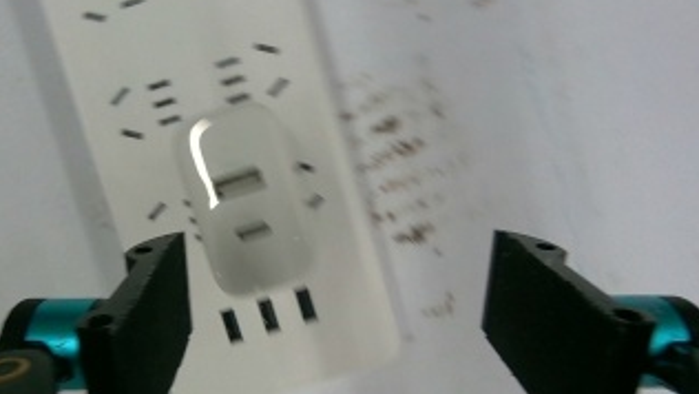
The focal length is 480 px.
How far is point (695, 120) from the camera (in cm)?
18.9
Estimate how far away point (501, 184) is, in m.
0.194
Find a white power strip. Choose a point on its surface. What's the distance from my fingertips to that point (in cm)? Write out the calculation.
Where the fingertips would meet: pixel (325, 264), depth ≈ 11.2 cm
White power strip: pixel (189, 45), depth ≈ 16.5 cm
Forward = object depth - fingertip depth = 16.5 - 11.2 = 5.3 cm
Right of the fingertips ≈ -4.2 cm
Down from the fingertips ≈ -7.2 cm
Distance = √(forward² + right² + down²) = √(5.3² + (-4.2)² + (-7.2)²) = 9.9 cm
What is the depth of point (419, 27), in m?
0.189
